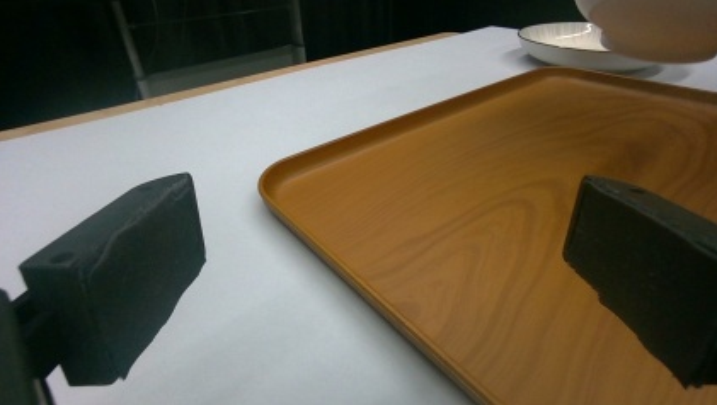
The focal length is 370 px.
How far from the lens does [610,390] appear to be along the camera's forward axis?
0.125 metres

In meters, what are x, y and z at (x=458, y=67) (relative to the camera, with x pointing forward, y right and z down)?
(0.474, 0.130, -0.174)

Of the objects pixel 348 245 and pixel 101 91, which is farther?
pixel 101 91

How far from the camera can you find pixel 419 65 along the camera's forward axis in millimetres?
484

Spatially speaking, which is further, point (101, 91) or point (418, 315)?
point (101, 91)

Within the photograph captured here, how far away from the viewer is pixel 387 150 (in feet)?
0.913

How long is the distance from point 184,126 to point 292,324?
0.840 feet

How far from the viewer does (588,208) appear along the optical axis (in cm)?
7.3

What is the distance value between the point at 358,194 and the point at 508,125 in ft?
0.534

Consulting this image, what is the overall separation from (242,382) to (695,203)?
25.6 cm

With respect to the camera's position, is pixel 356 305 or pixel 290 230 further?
pixel 290 230

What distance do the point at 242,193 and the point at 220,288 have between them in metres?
0.083

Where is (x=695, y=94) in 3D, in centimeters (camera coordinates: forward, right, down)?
(33.0, 30.4, -9.7)

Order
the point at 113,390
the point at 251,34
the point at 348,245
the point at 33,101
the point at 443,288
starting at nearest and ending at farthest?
the point at 113,390 → the point at 443,288 → the point at 348,245 → the point at 33,101 → the point at 251,34

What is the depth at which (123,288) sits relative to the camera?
6.0cm

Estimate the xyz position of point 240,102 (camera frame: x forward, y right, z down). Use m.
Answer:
(0.386, -0.123, -0.104)

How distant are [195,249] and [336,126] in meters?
0.258

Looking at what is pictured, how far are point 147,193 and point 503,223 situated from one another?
17.7 centimetres

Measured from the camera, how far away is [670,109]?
0.323 meters

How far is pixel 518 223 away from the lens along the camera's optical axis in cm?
20.1

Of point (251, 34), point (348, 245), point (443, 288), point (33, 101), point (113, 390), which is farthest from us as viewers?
point (251, 34)

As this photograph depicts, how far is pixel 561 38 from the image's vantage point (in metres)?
0.506

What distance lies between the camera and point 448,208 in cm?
21.5
